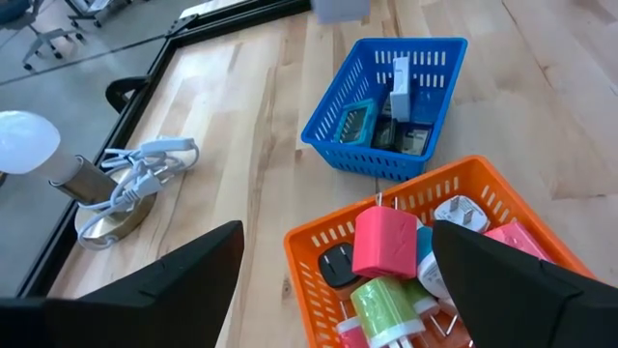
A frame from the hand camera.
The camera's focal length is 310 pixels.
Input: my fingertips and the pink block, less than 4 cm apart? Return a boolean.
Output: false
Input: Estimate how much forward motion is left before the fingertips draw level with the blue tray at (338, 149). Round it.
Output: 17 cm
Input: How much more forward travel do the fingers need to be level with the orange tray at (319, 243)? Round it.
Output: 11 cm
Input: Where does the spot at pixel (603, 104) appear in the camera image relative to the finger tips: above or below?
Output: above
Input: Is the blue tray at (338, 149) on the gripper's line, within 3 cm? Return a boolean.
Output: true
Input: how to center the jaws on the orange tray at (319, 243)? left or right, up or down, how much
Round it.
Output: 1 cm to the left; 7 cm down
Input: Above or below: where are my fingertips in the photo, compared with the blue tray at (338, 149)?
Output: below
